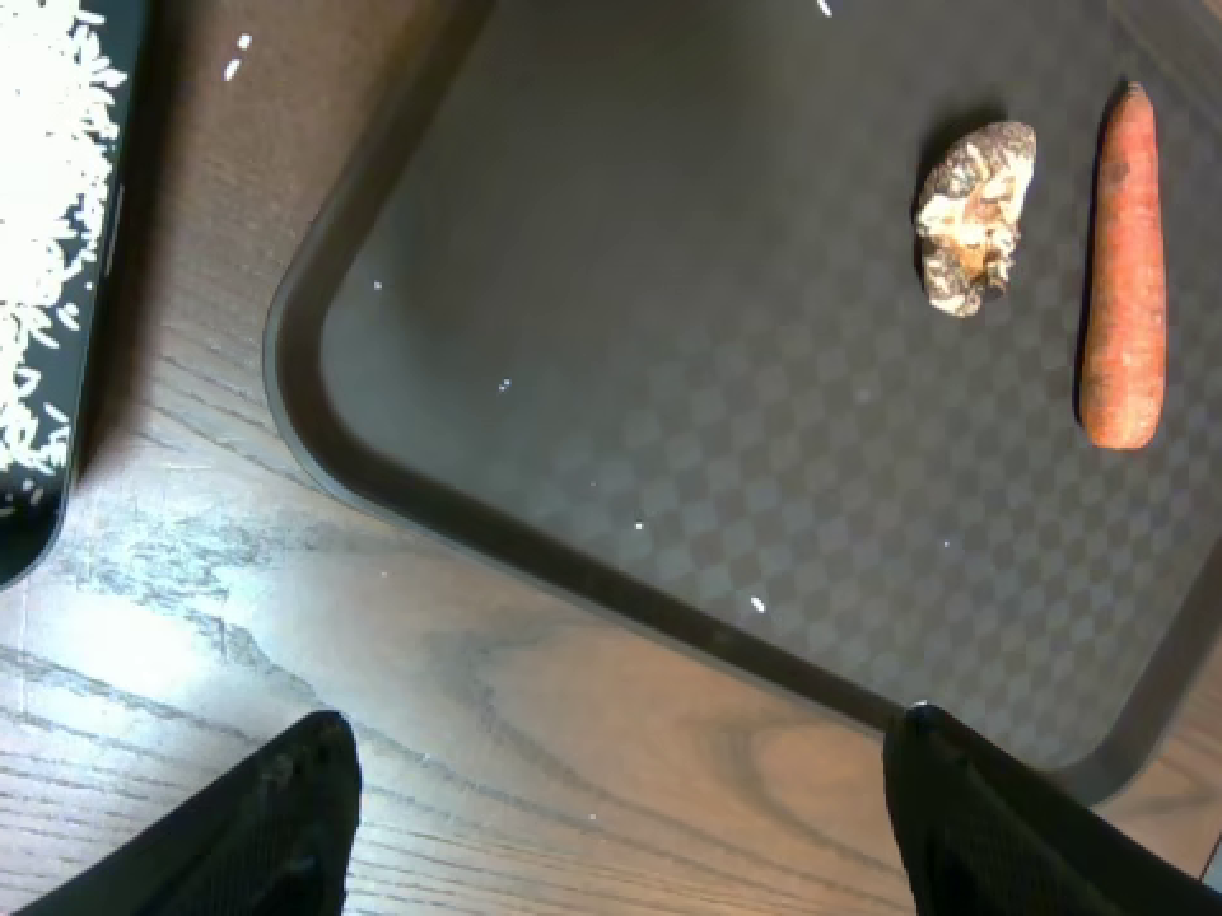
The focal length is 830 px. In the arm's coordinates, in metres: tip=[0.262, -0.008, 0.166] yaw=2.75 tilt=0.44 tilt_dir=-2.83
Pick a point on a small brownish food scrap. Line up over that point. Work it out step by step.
Small brownish food scrap: pixel (971, 199)
Going straight down, the gripper lands at: (429, 473)
Gap right in the image ≈ 0.179 m
Gap up in the image ≈ 0.089 m
Image right, in the arm's axes = (cos(yaw), sin(yaw)) = (cos(2.75), sin(2.75)) = (-0.924, 0.382)
Image up, in the arm's axes = (-sin(yaw), cos(yaw)) = (-0.382, -0.924)
Move = gap right · image right + gap up · image up = 0.179 · (-0.924, 0.382) + 0.089 · (-0.382, -0.924) = (-0.199, -0.014) m
Goal = tip + move = (0.262, -0.008) + (-0.199, -0.014) = (0.063, -0.022) m
Distance to move = √((-0.199)² + (-0.014)²) = 0.199 m
Lined up already (within 0.02 m)? 0.199 ≥ 0.02, so no
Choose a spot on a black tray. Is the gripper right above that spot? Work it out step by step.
Black tray: pixel (622, 367)
Going straight down, the gripper lands at: (429, 473)
Gap right in the image ≈ 0.062 m
Gap up in the image ≈ 0.032 m
Image right, in the arm's axes = (cos(yaw), sin(yaw)) = (cos(2.75), sin(2.75)) = (-0.924, 0.382)
Image up, in the arm's axes = (-sin(yaw), cos(yaw)) = (-0.382, -0.924)
Move = gap right · image right + gap up · image up = 0.062 · (-0.924, 0.382) + 0.032 · (-0.382, -0.924) = (-0.070, -0.006) m
Goal = tip + move = (0.262, -0.008) + (-0.070, -0.006) = (0.192, -0.014) m
Distance to move = √((-0.070)² + (-0.006)²) = 0.070 m
Lined up (within 0.02 m)? 0.070 ≥ 0.02, so no
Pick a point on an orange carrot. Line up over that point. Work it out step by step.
Orange carrot: pixel (1123, 347)
Going straight down, the gripper lands at: (429, 473)
Gap right in the image ≈ 0.258 m
Gap up in the image ≈ 0.039 m
Image right, in the arm's axes = (cos(yaw), sin(yaw)) = (cos(2.75), sin(2.75)) = (-0.924, 0.382)
Image up, in the arm's axes = (-sin(yaw), cos(yaw)) = (-0.382, -0.924)
Move = gap right · image right + gap up · image up = 0.258 · (-0.924, 0.382) + 0.039 · (-0.382, -0.924) = (-0.253, 0.063) m
Goal = tip + move = (0.262, -0.008) + (-0.253, 0.063) = (0.009, 0.055) m
Distance to move = √((-0.253)² + 0.063²) = 0.261 m
Lined up already (within 0.02 m)? 0.261 ≥ 0.02, so no
